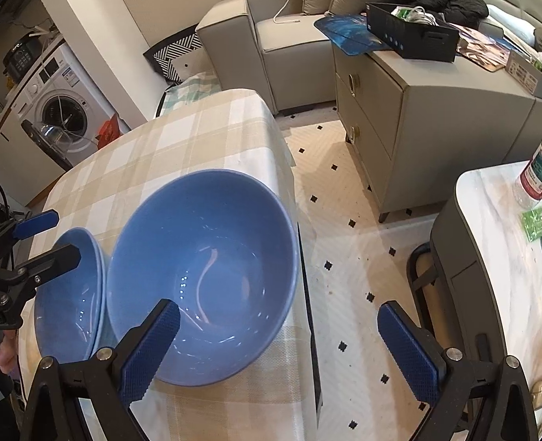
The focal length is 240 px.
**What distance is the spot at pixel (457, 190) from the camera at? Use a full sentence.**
The spot at pixel (457, 190) is at a depth of 31cm.

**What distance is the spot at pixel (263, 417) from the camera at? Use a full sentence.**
The spot at pixel (263, 417) is at a depth of 17cm.

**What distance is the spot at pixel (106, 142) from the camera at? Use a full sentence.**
The spot at pixel (106, 142) is at a depth of 96cm.

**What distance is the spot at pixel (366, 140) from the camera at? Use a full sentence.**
The spot at pixel (366, 140) is at a depth of 56cm.

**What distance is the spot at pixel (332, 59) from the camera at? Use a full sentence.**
The spot at pixel (332, 59) is at a depth of 76cm.

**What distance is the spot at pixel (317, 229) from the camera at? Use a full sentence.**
The spot at pixel (317, 229) is at a depth of 73cm.

